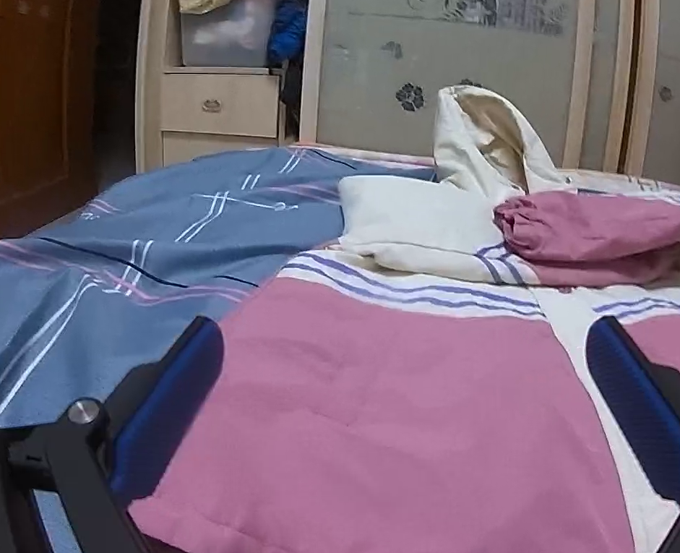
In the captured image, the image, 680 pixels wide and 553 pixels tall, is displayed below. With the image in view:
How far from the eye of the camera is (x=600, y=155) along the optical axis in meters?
1.15

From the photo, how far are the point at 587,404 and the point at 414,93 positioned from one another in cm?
108.9

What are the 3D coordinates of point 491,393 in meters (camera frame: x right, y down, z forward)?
(0.090, 0.075, 0.258)

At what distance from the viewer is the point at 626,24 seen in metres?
0.96

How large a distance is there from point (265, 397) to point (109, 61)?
8.724 ft

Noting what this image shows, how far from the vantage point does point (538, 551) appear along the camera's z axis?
6.48 inches

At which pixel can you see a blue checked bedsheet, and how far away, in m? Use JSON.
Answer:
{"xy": [41, 281], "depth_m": 0.334}

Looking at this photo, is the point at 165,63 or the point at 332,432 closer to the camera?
the point at 332,432

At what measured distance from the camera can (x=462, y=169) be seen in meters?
0.67

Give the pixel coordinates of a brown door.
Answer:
(34, 21)

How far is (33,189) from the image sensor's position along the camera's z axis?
170.5cm

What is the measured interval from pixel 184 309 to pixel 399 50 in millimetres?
1044

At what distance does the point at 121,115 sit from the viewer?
2307 mm

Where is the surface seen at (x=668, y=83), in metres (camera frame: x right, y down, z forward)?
(0.990, -0.550, 0.982)

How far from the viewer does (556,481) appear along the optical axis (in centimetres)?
19.4

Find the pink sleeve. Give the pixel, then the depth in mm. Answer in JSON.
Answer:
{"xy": [603, 230], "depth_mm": 437}

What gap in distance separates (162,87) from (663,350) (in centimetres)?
153.2

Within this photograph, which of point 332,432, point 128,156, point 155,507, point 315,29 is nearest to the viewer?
point 155,507

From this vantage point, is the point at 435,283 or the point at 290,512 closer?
the point at 290,512

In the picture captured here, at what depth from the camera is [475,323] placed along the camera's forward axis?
1.169ft
